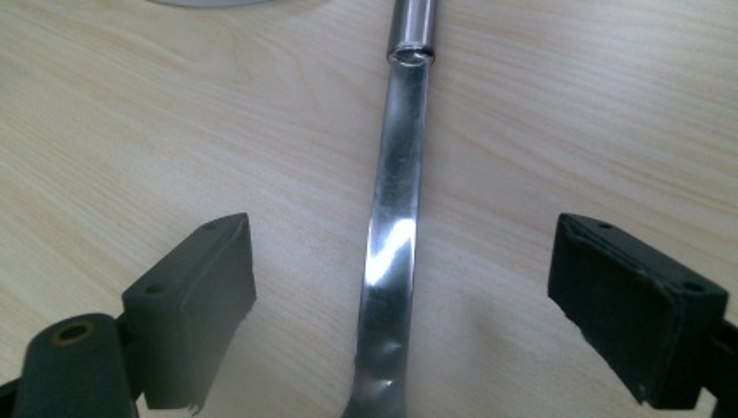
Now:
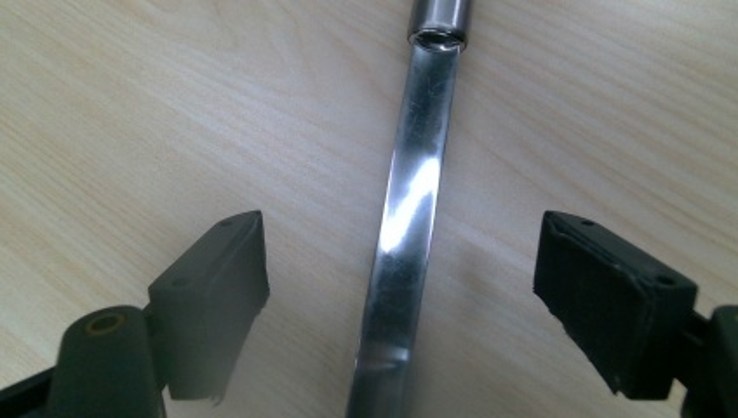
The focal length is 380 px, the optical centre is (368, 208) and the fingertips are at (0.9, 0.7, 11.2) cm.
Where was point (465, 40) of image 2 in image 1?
[433, 56]
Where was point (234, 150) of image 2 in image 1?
[247, 155]
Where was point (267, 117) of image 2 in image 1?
[275, 128]
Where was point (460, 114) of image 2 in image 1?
[436, 113]
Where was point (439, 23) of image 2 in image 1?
[411, 42]
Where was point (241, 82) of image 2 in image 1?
[254, 105]
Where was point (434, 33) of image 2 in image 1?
[408, 49]
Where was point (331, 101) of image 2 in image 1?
[328, 113]
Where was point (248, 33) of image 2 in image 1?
[259, 71]
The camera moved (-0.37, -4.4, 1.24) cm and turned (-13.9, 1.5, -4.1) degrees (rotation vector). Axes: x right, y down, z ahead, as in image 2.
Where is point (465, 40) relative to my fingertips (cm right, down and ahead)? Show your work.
Same point in image 1: (433, 56)
Lens distortion: small
With the camera's turn undone = (433, 56) rotated by (13.9, -1.5, 4.1) degrees = (447, -58)
Parallax in y = -58 - 40 = -98 px
Pixels from centre = -58 - 208 = -266 px
Depth = (focal length × move down - pixels from centre × move ahead) / parallax = (380 × (-4.4) - (-266) × 1.24) / (-98) = (-1672 - (-329.84)) / (-98) = -1342.16 / (-98) = 13.7 cm
Right of the camera = (x - centre x) × depth / focal length = (465 - 368) × 13.7 / 380 = 3.5 cm
Down from the camera = (y - centre y) × depth / focal length = (40 - 208) × 13.7 / 380 = -6.1 cm
Offset = (right, down, depth) - fingertips = (3.5, -6.1, 13.7) - (0.9, 0.7, 11.2) = (2.6, -6.8, 2.5) cm
Would closing now pinch that exact spot? no
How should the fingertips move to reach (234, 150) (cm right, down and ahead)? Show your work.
Same point in image 1: (247, 155)
Lens distortion: small
With the camera's turn undone = (247, 155) rotated by (13.9, -1.5, 4.1) degrees = (235, 45)
Parallax in y = 45 - 150 = -105 px
Pixels from centre = 45 - 208 = -163 px
Depth = (focal length × move down - pixels from centre × move ahead) / parallax = (380 × (-4.4) - (-163) × 1.24) / (-105) = (-1672 - (-202.12)) / (-105) = -1469.88 / (-105) = 14.0 cm
Right of the camera = (x - centre x) × depth / focal length = (234 - 368) × 14.0 / 380 = -4.9 cm
Down from the camera = (y - centre y) × depth / focal length = (150 - 208) × 14.0 / 380 = -2.1 cm
Offset = (right, down, depth) - fingertips = (-4.9, -2.1, 14.0) - (0.9, 0.7, 11.2) = (-5.8, -2.8, 2.8) cm
Would closing now pinch that exact spot? no
